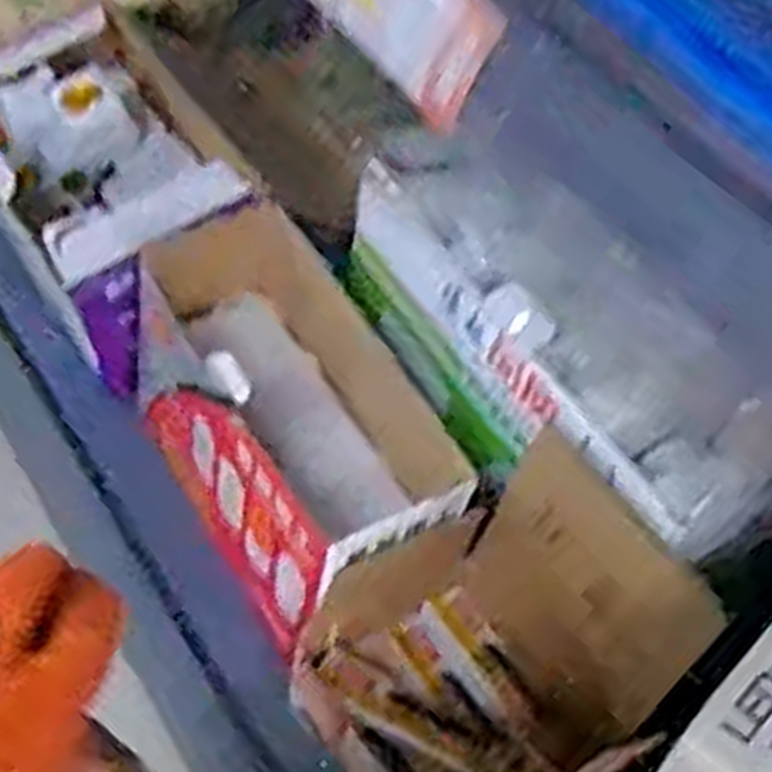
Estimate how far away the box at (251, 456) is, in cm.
69.9
